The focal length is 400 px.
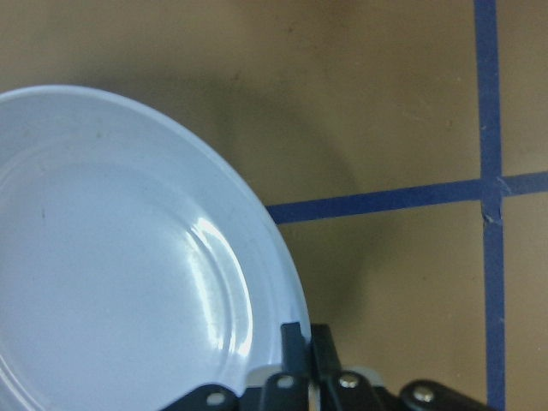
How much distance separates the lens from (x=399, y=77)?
0.591ft

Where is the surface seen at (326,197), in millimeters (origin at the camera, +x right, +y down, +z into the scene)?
(23, -3, 189)

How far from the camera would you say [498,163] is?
18.7cm

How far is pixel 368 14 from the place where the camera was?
0.176 m

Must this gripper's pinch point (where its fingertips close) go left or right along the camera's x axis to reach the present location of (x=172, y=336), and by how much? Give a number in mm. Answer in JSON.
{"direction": "left", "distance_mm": 55}

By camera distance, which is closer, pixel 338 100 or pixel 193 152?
pixel 193 152

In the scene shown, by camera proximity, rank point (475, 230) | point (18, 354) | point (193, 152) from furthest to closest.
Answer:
point (475, 230) → point (18, 354) → point (193, 152)

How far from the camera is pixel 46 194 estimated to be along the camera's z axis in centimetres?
15.4

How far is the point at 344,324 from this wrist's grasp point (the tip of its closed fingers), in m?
0.047

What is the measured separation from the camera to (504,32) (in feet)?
0.579

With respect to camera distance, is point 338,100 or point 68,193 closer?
point 68,193

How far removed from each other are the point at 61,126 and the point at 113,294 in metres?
0.070

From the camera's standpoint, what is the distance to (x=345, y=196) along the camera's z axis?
189mm

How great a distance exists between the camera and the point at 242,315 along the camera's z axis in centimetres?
15.9

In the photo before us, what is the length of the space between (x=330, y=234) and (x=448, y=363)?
0.094 meters

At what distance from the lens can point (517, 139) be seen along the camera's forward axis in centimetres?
18.5

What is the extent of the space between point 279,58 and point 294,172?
0.052 m

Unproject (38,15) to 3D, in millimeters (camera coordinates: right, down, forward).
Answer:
(-108, -84, 177)

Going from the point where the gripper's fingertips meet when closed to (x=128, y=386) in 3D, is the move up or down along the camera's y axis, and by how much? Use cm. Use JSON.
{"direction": "down", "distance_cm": 1.9}

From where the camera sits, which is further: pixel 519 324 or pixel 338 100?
pixel 519 324

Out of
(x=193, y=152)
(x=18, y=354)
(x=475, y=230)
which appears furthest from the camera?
(x=475, y=230)

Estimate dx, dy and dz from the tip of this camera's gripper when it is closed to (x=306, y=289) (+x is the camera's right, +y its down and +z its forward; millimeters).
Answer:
(3, -17, 38)

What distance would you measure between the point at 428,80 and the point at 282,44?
0.224ft

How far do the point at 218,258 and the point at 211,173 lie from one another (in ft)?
0.115

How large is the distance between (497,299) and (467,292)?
0.017 metres

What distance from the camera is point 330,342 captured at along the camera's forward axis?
0.141 m

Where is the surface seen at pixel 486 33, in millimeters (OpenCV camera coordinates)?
(93, -76, 177)
